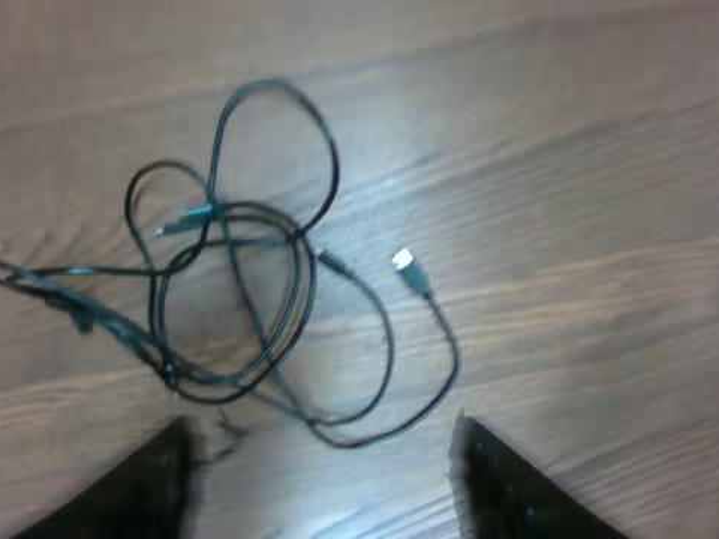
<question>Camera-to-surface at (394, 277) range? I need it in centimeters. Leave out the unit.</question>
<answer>42.0</answer>
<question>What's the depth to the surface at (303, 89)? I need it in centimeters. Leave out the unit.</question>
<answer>41.1</answer>
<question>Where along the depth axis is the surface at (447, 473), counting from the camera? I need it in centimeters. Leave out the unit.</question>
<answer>42.5</answer>
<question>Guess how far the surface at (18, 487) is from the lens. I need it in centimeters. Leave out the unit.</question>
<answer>38.0</answer>
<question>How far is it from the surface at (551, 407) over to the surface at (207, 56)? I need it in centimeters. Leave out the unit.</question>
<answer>42.5</answer>
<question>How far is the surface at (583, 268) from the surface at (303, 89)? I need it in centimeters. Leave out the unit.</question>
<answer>29.1</answer>
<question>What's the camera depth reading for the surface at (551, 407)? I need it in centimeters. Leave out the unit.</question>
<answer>43.7</answer>
